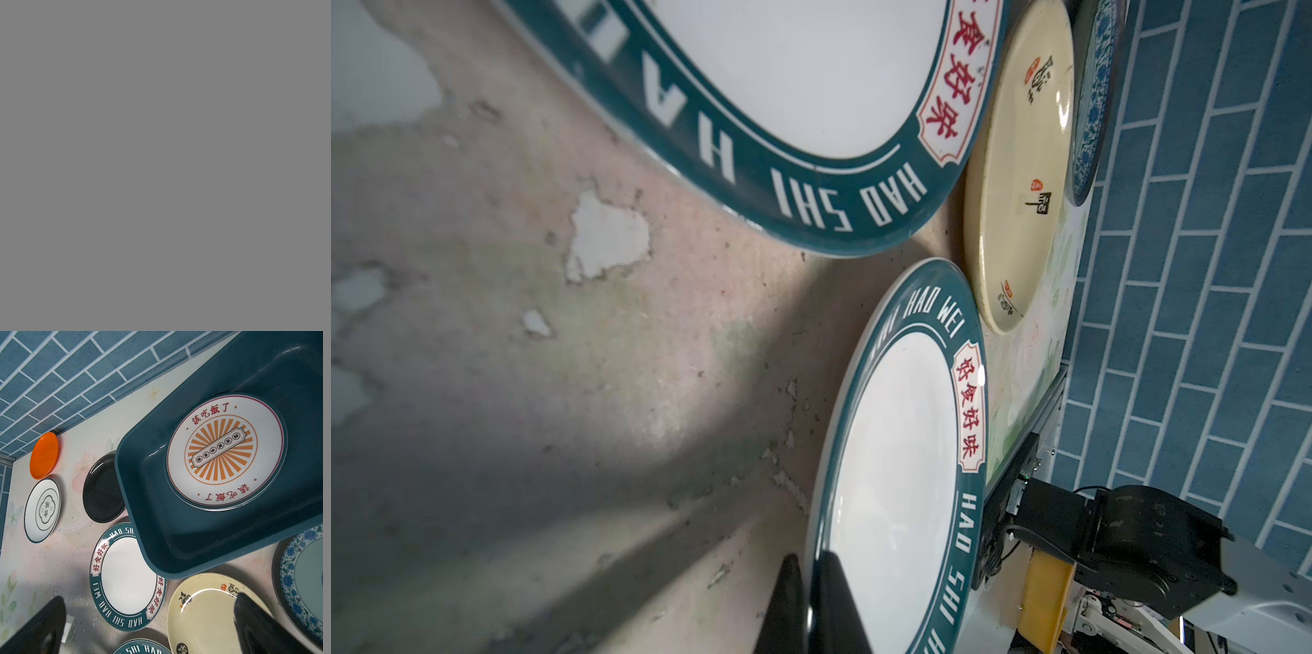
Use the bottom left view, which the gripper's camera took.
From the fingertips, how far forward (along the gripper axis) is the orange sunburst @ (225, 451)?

22.8 cm

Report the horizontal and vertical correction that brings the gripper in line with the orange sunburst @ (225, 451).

12.9 cm to the right, 2.2 cm up

